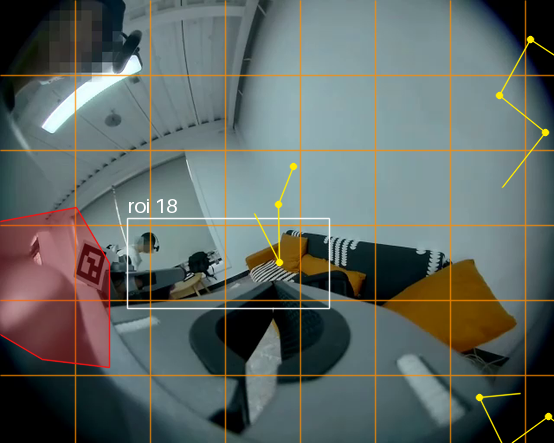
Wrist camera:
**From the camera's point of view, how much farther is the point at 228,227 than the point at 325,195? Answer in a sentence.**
The difference in camera distance, the point at 228,227 minus the point at 325,195, is 120.4 cm.

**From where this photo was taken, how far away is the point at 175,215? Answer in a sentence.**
The camera's distance to the point at 175,215 comes out to 199.1 cm.

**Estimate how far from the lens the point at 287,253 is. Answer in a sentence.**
In this image, the depth of the point at 287,253 is roughly 134.4 cm.

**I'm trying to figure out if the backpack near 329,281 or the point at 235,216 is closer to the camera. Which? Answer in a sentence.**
Looking at the backpack near 329,281 and the point at 235,216, what sits nearer the lens is the backpack near 329,281.

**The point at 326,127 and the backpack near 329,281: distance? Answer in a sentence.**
The distance of the point at 326,127 from the backpack near 329,281 is about 82.6 cm.

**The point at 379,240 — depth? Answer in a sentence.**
From the lens, the point at 379,240 is about 60.8 cm away.

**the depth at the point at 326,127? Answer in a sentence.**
The point at 326,127 lies at roughly 67.3 cm from the camera.

